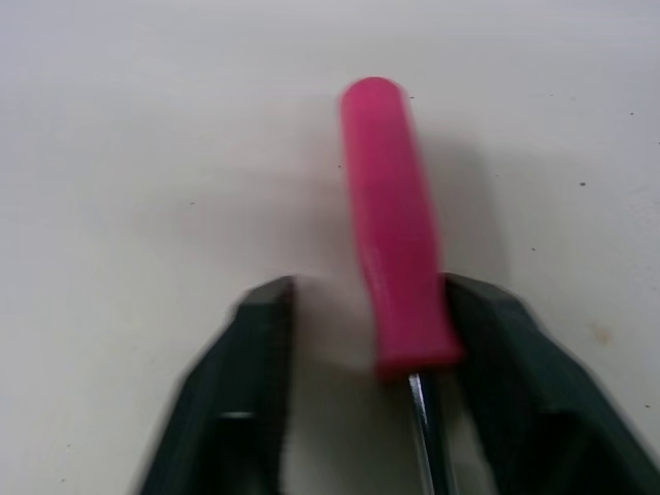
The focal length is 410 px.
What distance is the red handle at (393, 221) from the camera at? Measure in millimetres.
It's about 95 millimetres away.
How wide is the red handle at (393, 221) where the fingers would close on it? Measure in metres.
Somewhere near 0.018 metres.
